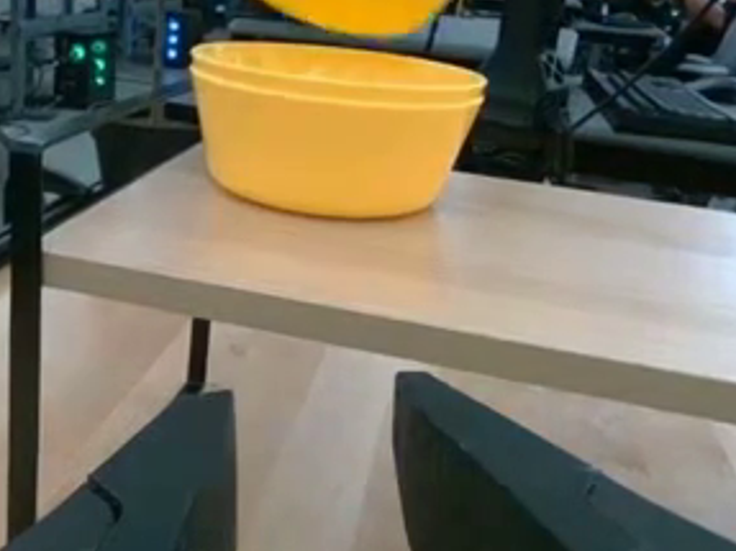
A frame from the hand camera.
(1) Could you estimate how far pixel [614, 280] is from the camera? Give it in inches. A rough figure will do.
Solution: About 11 inches.
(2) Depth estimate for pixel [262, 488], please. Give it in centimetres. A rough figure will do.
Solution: Roughly 39 centimetres.
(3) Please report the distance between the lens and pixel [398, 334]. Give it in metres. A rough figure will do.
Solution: About 0.24 metres from the camera.
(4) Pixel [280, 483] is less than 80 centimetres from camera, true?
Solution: Yep.
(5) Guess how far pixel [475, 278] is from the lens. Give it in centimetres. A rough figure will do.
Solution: It's about 28 centimetres away.
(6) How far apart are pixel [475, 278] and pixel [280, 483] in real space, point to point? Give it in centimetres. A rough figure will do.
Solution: Around 17 centimetres.
